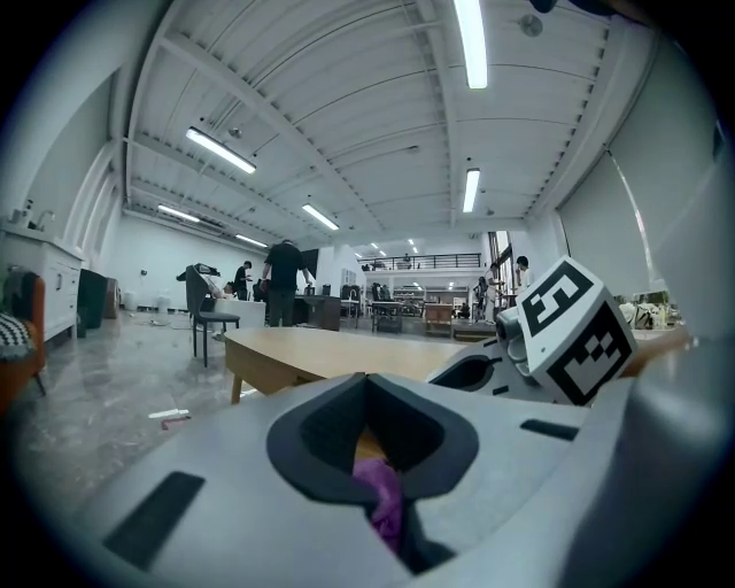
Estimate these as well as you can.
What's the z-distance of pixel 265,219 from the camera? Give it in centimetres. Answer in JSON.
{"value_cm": 425.5}

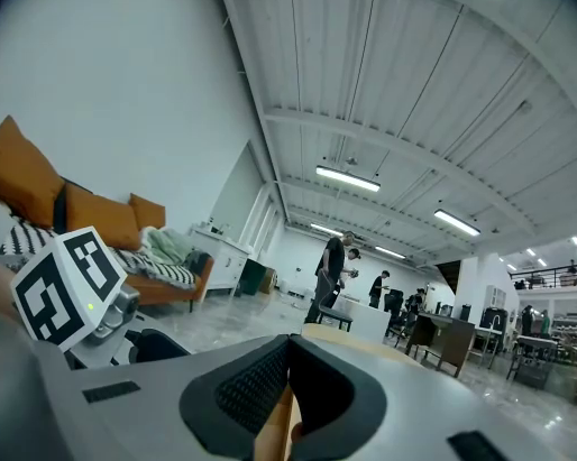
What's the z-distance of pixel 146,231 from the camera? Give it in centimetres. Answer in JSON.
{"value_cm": 103.9}

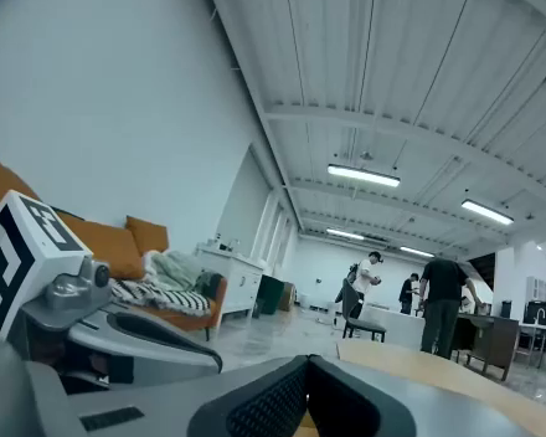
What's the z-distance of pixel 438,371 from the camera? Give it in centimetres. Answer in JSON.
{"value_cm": 31.0}

